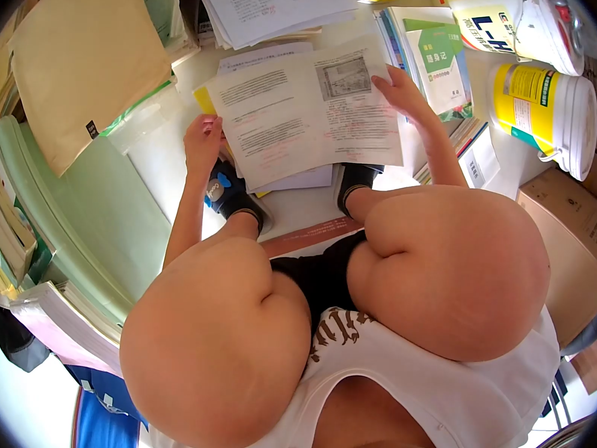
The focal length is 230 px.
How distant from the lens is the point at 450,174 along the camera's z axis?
323mm

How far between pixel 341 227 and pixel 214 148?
37.2 cm

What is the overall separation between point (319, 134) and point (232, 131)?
19.6 centimetres

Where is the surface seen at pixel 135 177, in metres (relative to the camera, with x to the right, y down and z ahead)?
(-0.395, -0.112, 0.452)

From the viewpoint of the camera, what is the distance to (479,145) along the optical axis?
50.1 cm

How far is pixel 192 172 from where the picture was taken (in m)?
0.384

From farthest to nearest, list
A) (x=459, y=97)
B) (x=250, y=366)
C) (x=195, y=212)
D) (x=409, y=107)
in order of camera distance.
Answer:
(x=459, y=97), (x=195, y=212), (x=409, y=107), (x=250, y=366)

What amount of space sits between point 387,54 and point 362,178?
12.60 inches

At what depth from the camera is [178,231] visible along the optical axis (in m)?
0.367

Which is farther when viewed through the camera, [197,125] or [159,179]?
[159,179]

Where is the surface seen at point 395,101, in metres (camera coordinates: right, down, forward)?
(0.162, -0.204, 0.323)

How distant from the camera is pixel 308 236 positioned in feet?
2.007

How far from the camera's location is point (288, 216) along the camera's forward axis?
612mm

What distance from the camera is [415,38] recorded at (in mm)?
332

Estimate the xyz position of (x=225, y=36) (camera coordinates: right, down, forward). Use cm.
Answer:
(-10.7, -27.6, 24.4)

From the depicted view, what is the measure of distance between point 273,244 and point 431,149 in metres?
0.455

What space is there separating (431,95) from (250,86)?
0.406 m

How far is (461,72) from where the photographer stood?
38.8 centimetres

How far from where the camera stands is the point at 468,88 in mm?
412

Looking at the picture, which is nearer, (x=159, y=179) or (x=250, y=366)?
(x=250, y=366)

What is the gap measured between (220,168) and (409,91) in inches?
16.27

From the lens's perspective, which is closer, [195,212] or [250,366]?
[250,366]

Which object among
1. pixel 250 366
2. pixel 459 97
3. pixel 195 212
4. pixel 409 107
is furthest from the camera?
pixel 459 97
